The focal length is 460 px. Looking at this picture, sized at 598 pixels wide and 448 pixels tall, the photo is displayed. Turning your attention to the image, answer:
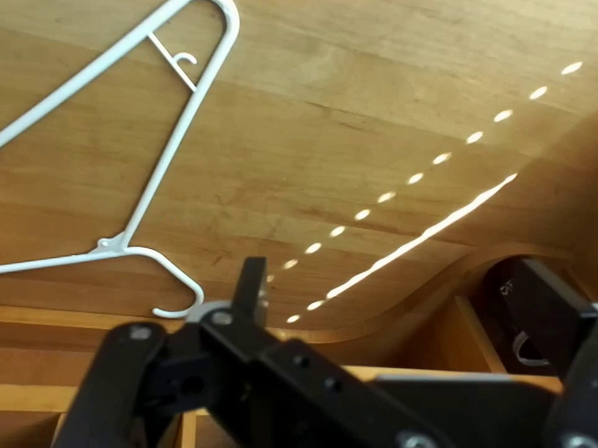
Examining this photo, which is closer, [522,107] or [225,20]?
[225,20]

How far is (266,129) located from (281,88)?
3.6 centimetres

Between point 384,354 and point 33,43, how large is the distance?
1.528 feet

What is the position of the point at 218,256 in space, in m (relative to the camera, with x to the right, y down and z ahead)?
(-0.078, 0.032, 0.442)

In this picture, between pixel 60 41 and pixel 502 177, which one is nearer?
pixel 60 41

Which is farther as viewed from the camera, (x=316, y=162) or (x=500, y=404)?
(x=316, y=162)

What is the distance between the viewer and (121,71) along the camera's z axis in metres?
0.32

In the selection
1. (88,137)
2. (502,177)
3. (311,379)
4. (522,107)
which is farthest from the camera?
(502,177)

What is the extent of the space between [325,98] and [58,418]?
0.29 m

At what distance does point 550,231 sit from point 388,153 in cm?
21.9

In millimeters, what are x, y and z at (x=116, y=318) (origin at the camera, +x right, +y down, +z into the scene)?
(-188, 98, 470)

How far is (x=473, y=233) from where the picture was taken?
1.536ft

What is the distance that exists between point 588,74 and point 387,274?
255 millimetres

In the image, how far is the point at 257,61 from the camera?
1.078ft

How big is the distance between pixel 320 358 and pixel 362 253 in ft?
1.24

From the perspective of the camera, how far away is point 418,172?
411mm

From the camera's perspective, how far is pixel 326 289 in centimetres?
49.3

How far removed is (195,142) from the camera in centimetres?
36.3

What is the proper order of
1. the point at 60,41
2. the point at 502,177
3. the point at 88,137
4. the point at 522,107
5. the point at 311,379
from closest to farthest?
1. the point at 311,379
2. the point at 60,41
3. the point at 88,137
4. the point at 522,107
5. the point at 502,177

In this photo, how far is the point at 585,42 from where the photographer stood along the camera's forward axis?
35.3 centimetres

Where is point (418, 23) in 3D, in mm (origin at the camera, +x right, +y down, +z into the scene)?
(85, -143, 327)

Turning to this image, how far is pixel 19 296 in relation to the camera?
0.44 metres

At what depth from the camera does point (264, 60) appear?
0.33 metres
